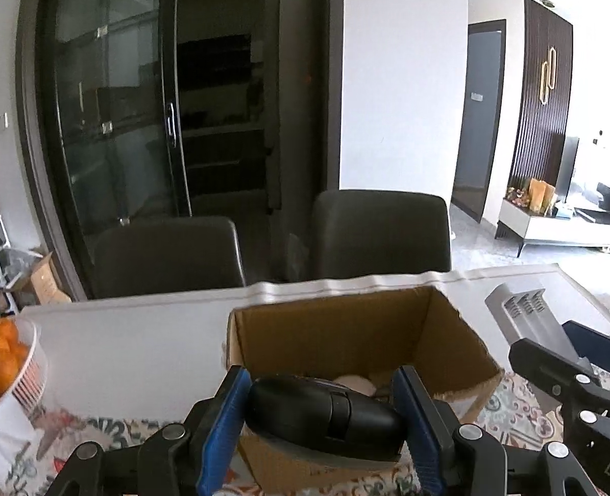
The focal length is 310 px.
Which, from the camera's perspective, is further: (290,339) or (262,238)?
(262,238)

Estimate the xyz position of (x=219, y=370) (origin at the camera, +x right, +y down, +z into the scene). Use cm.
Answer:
(-13.0, 17.9, 43.1)

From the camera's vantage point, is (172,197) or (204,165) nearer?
(172,197)

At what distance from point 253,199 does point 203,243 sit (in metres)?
2.643

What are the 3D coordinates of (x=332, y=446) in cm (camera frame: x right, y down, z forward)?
(0.8, 5.8, 7.9)

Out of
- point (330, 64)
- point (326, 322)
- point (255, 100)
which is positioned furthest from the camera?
point (255, 100)

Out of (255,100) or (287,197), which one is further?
(255,100)

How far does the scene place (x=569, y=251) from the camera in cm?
232.2

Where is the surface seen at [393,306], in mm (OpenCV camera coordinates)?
(102, 66, 347)

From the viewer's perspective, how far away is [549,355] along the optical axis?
0.104 meters

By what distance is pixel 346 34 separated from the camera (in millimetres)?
1097

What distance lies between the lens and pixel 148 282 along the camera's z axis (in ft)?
2.102

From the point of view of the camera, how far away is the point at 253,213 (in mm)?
2902

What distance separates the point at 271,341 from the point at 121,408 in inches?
10.35

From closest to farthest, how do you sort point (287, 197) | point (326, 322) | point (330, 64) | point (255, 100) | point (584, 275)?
point (326, 322), point (330, 64), point (287, 197), point (584, 275), point (255, 100)

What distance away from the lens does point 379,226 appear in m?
0.800

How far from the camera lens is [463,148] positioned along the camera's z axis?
11.010ft

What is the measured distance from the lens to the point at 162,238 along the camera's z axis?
0.639 meters

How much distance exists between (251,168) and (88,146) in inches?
79.69

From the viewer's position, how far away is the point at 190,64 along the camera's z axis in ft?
8.738

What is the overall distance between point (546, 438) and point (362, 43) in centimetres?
142.1

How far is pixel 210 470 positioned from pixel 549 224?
2.935 m

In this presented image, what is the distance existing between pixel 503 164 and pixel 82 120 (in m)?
3.131
